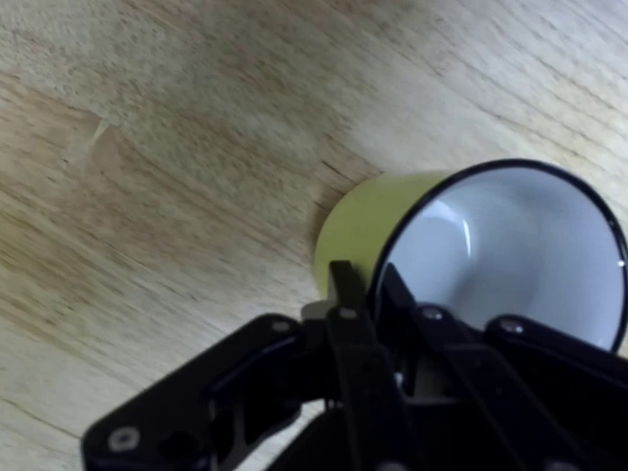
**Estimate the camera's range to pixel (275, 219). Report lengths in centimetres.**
23.8 centimetres

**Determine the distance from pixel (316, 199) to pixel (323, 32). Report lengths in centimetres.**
7.9 centimetres

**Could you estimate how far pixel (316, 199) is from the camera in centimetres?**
23.9 centimetres

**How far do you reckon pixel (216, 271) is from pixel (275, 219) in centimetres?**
4.0 centimetres

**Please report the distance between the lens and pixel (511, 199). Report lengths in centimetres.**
21.0 centimetres

